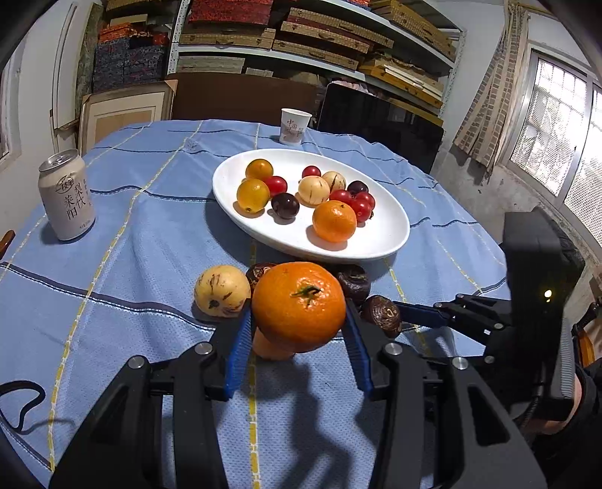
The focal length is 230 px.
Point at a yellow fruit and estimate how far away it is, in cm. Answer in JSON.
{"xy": [222, 289], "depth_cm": 14.6}
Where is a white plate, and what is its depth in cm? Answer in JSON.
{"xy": [383, 233], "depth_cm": 28.6}
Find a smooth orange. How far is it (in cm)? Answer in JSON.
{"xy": [297, 302], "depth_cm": 9.7}
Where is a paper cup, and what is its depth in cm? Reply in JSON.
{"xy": [293, 123], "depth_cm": 47.3}
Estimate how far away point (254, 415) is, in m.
0.116
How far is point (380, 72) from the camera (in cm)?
107.2
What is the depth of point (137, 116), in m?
0.901
